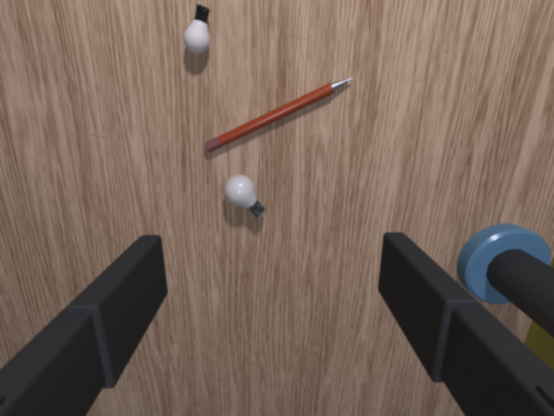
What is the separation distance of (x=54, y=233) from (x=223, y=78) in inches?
9.60

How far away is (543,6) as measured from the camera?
270 millimetres

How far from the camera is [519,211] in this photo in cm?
33.0

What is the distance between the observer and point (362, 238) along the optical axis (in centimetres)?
33.8

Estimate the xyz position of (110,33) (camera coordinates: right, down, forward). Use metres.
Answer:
(-0.147, -0.153, 0.273)

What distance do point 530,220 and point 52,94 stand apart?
49.7 cm

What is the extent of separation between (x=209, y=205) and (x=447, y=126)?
0.248m

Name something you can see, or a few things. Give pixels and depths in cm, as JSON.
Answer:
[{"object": "pen", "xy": [274, 115], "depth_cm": 28.7}, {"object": "bulb", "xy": [243, 194], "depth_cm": 29.0}]

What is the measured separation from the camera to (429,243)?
34.0cm

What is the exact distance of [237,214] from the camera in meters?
0.327

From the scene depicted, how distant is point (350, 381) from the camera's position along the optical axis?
40.0 cm

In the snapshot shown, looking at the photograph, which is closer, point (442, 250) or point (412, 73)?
point (412, 73)

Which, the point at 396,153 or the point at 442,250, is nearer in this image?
the point at 396,153

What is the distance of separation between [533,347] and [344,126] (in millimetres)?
1637

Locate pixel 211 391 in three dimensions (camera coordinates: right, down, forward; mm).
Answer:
(-85, 238, 403)

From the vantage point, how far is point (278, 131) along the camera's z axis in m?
0.301

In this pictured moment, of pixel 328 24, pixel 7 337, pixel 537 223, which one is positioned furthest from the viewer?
pixel 7 337

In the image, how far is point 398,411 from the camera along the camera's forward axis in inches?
16.43
